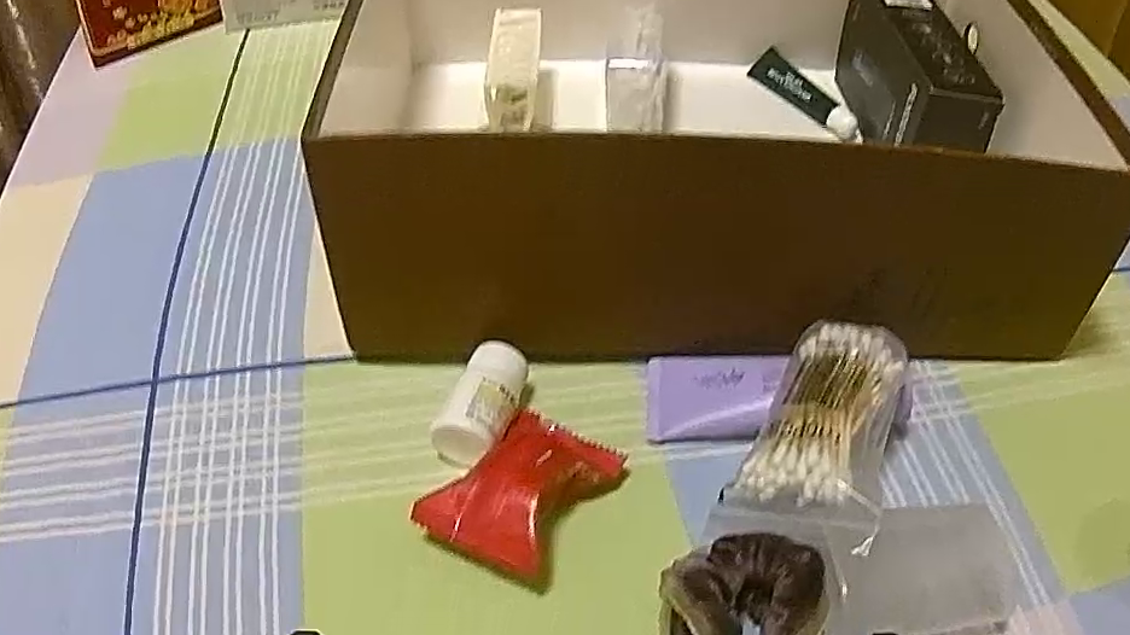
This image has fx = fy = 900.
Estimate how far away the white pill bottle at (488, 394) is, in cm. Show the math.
Real size ~ 5.3 cm
Endpoints: (446, 461), (517, 350)
Apparent size = sqrt((517 - 446)**2 + (461 - 350)**2) = 132 px
Depth = focal length * real size / apparent size = 900 * 5.3 / 132 = 36.1 cm
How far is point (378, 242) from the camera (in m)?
0.33
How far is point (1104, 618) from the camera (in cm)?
32.0
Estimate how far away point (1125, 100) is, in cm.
56.2
